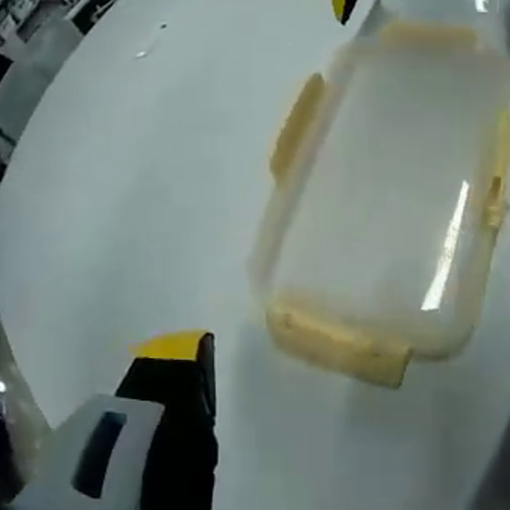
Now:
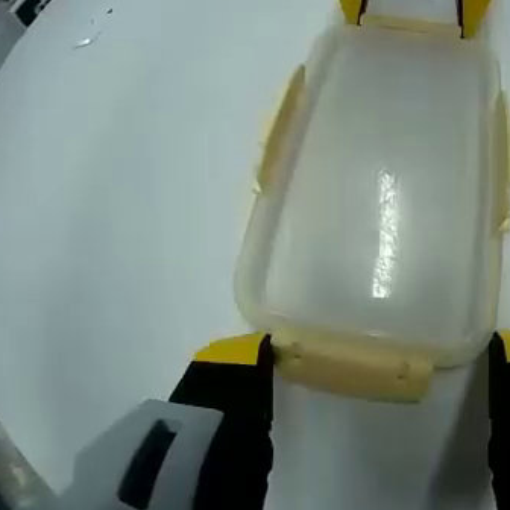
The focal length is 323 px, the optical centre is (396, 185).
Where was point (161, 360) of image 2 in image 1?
hidden
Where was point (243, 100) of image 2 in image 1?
[286, 108]
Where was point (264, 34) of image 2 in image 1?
[308, 46]
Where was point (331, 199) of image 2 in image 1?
[358, 199]
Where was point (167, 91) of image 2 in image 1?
[218, 98]
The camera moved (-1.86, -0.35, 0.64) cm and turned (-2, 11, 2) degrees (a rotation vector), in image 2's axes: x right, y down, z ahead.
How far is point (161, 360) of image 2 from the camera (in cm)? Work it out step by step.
Match in image 1: hidden, so can't triangulate
Depth ≈ 11.0 cm
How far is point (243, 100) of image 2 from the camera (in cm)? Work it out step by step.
Match in image 1: (286, 108)
Lens distortion: too large to triangulate
Depth ≈ 17.0 cm
